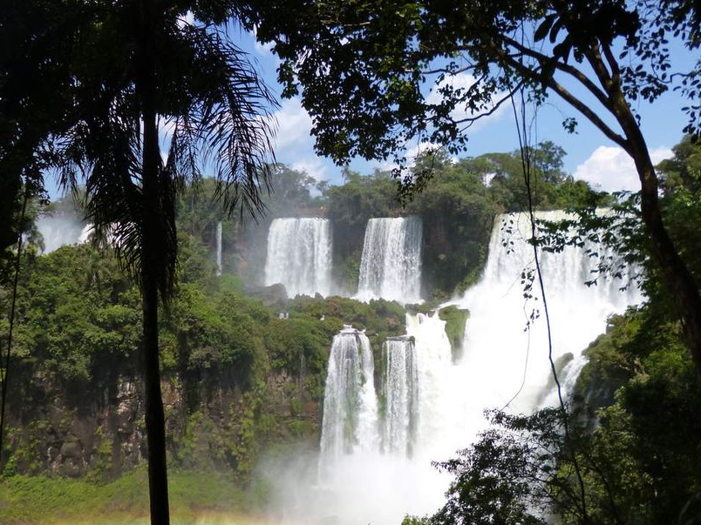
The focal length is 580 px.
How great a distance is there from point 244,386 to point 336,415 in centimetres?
325

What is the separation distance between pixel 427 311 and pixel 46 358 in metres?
13.1

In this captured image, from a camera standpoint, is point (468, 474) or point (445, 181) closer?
point (468, 474)

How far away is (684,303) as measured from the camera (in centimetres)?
385

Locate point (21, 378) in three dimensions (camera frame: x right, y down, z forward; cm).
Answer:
(-937, 331, 1667)

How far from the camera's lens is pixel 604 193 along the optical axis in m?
5.56

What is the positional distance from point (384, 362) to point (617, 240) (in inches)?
547

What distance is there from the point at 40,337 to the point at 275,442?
7.95 meters

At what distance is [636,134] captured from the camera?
4.14m

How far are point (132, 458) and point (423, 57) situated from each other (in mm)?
16608

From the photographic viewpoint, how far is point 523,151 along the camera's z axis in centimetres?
412

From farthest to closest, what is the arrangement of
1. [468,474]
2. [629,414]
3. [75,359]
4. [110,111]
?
[75,359], [629,414], [468,474], [110,111]

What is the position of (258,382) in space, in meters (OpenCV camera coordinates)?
(-3.06, 4.01, 19.32)

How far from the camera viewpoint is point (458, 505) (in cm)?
555

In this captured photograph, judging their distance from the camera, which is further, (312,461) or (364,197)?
(364,197)

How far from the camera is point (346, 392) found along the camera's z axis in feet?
64.1

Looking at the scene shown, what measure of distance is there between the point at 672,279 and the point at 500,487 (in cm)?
253

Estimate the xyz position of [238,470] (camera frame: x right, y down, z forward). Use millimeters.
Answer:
(-3548, 6611, 18363)

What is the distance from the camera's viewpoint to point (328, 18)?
435 cm

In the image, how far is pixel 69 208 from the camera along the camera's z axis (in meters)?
29.4

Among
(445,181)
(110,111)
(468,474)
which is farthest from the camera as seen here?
(445,181)

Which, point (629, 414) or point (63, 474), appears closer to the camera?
point (629, 414)

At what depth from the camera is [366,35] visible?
443cm
